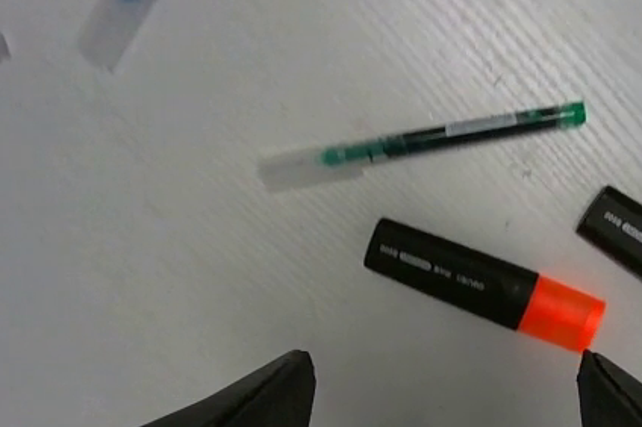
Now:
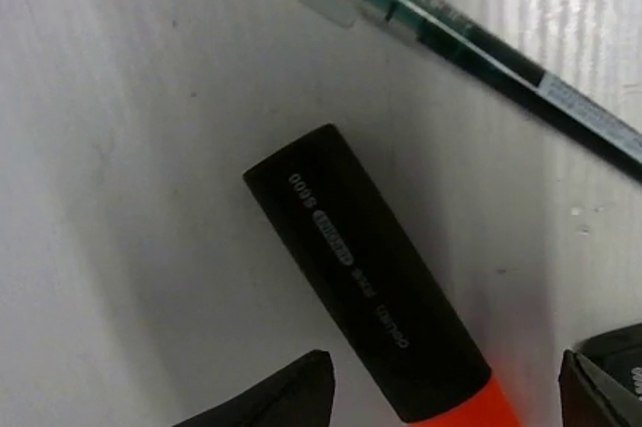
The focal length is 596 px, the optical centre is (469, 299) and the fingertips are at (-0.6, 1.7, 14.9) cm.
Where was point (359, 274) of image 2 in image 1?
[438, 269]
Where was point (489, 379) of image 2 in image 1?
[538, 279]
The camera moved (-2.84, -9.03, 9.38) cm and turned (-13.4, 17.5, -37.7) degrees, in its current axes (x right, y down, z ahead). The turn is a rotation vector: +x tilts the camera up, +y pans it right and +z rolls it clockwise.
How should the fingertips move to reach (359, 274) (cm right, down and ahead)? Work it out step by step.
In image 1: (438, 269)
Lens distortion: small
Corrected for the turn = (438, 269) rotated by (13.4, -17.5, 37.7) degrees = (330, 52)
Parallax in y = 52 - 274 = -222 px
Pixels from centre = 52 - 299 = -247 px
Depth = (focal length × move down - pixels from centre × move ahead) / parallax = (596 × (-9.03) - (-247) × 9.38) / (-222) = (-5381.88 - (-2316.86)) / (-222) = -3065.02 / (-222) = 13.8 cm
Right of the camera = (x - centre x) × depth / focal length = (359 - 469) × 13.8 / 596 = -2.5 cm
Down from the camera = (y - centre y) × depth / focal length = (274 - 299) × 13.8 / 596 = -0.6 cm
Offset = (right, down, depth) - fingertips = (-2.5, -0.6, 13.8) - (-0.6, 1.7, 14.9) = (-1.9, -2.3, -1.1) cm
Between the fingers? no
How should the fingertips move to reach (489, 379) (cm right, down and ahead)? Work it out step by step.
In image 1: (538, 279)
Lens distortion: small
Corrected for the turn = (538, 279) rotated by (13.4, -17.5, 37.7) degrees = (410, 134)
Parallax in y = 134 - 379 = -245 px
Pixels from centre = 134 - 299 = -165 px
Depth = (focal length × move down - pixels from centre × move ahead) / parallax = (596 × (-9.03) - (-165) × 9.38) / (-245) = (-5381.88 - (-1547.7)) / (-245) = -3834.18 / (-245) = 15.6 cm
Right of the camera = (x - centre x) × depth / focal length = (489 - 469) × 15.6 / 596 = 0.5 cm
Down from the camera = (y - centre y) × depth / focal length = (379 - 299) × 15.6 / 596 = 2.1 cm
Offset = (right, down, depth) - fingertips = (0.5, 2.1, 15.6) - (-0.6, 1.7, 14.9) = (1.1, 0.4, 0.7) cm
Between the fingers? yes
